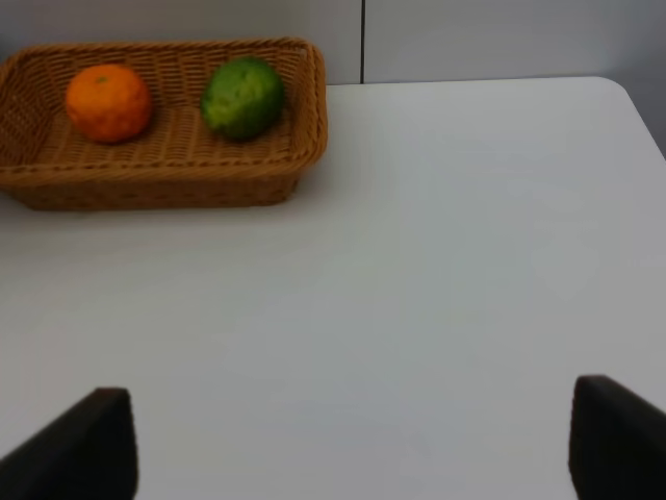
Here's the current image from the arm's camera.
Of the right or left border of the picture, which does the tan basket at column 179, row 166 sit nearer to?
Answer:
Left.
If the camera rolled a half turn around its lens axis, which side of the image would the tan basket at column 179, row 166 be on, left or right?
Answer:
Right.
